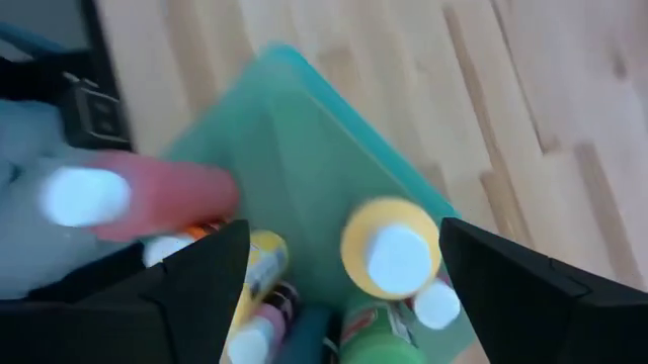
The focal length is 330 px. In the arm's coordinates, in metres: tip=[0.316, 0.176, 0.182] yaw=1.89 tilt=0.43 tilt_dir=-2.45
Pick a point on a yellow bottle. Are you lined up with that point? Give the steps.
Yellow bottle: at (390, 249)
Going straight down, the gripper lands at: (361, 219)
Offset right in the image ≈ 0.013 m
Offset up in the image ≈ -0.011 m
Image right, in the arm's axes = (cos(yaw), sin(yaw)) = (cos(1.89), sin(1.89)) = (-0.314, 0.949)
Image up, in the arm's axes = (-sin(yaw), cos(yaw)) = (-0.949, -0.314)
Move = offset right · image right + offset up · image up = 0.013 · (-0.314, 0.949) + (-0.011) · (-0.949, -0.314) = (0.006, 0.016) m
Target = tip + move = (0.316, 0.176) + (0.006, 0.016) = (0.322, 0.192) m
Length of the move = √(0.006² + 0.016²) = 0.017 m
Lined up (within 0.02 m)? 0.017 < 0.02, so yes
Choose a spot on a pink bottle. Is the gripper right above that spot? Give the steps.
Pink bottle: at (134, 195)
Going straight down, the gripper lands at: (361, 219)
Offset right in the image ≈ -0.118 m
Offset up in the image ≈ 0.012 m
Image right, in the arm's axes = (cos(yaw), sin(yaw)) = (cos(1.89), sin(1.89)) = (-0.314, 0.949)
Image up, in the arm's axes = (-sin(yaw), cos(yaw)) = (-0.949, -0.314)
Move = offset right · image right + offset up · image up = -0.118 · (-0.314, 0.949) + 0.012 · (-0.949, -0.314) = (0.026, -0.116) m
Target = tip + move = (0.316, 0.176) + (0.026, -0.116) = (0.342, 0.060) m
Length of the move = √(0.026² + (-0.116)²) = 0.119 m
Lined up (within 0.02 m)? 0.119 ≥ 0.02, so no
